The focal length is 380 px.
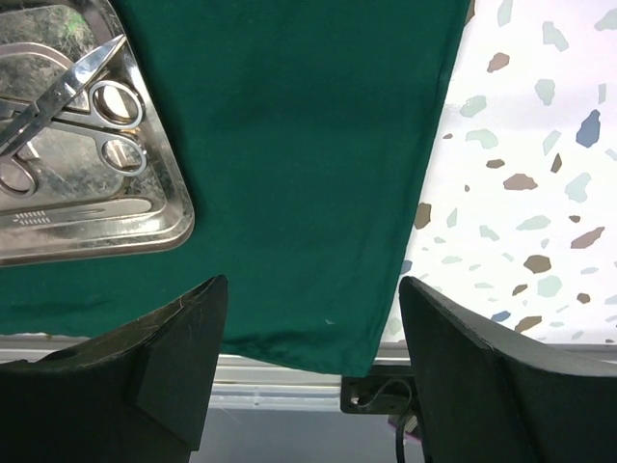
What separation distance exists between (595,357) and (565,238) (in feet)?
0.47

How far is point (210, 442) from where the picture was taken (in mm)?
443

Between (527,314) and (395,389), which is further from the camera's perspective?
(395,389)

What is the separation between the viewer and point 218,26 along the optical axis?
0.599ft

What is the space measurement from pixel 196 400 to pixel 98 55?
0.581 ft

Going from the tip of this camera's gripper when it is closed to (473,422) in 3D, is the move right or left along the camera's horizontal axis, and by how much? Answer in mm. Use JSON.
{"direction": "right", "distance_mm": 34}

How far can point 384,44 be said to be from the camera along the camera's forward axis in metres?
0.18

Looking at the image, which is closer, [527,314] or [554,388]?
[554,388]

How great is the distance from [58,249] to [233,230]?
130 mm

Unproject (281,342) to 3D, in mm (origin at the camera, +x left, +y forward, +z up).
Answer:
(29, 312, -87)

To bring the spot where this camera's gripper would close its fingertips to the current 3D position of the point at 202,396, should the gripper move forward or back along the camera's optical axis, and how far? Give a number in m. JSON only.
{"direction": "back", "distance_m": 0.033}

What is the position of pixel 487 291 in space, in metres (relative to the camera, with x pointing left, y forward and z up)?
(-0.130, 0.288, -0.041)

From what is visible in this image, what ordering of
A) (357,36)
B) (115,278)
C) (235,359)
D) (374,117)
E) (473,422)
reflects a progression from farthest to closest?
(235,359) → (115,278) → (374,117) → (357,36) → (473,422)

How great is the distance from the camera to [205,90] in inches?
7.92

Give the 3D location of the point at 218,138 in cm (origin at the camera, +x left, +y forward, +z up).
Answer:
(5.6, 21.8, 5.7)

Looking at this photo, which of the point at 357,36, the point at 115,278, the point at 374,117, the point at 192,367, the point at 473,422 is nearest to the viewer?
the point at 473,422

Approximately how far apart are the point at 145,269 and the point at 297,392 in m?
0.19

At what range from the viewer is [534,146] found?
216 mm

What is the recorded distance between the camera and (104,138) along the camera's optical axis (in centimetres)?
21.8

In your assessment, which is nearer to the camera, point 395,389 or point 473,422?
point 473,422

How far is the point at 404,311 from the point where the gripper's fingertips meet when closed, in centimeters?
3.6

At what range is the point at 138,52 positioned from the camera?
0.19 m

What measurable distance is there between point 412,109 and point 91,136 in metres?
0.18

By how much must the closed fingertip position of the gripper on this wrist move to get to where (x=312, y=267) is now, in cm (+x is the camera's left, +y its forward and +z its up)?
(0.1, 12.5, -0.4)

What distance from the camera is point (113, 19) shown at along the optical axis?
182 millimetres

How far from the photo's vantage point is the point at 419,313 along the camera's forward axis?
11.9 centimetres

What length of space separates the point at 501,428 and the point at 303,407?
1.161 ft
